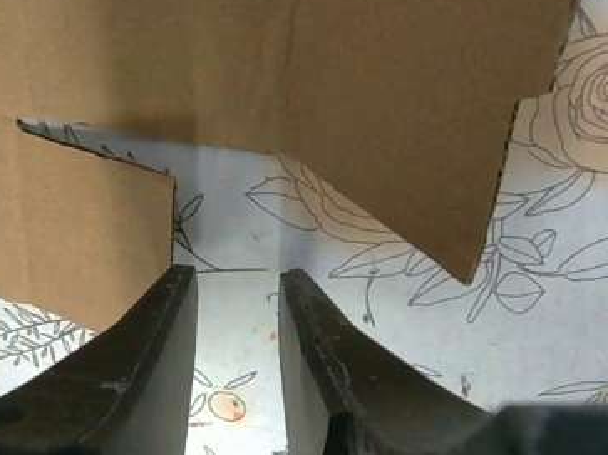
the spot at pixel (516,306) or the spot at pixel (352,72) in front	The spot at pixel (352,72).
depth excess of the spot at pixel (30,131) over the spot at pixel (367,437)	8 centimeters.
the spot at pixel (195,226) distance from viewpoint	15 centimeters.
